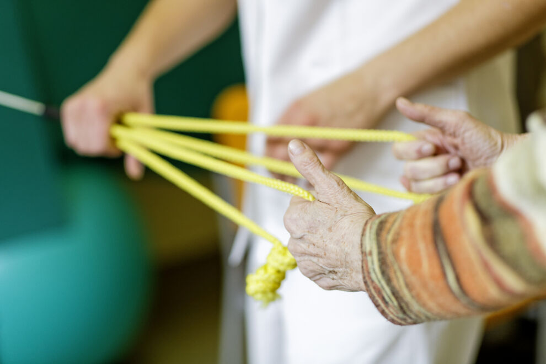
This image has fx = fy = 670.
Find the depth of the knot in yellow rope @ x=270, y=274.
71.9 cm
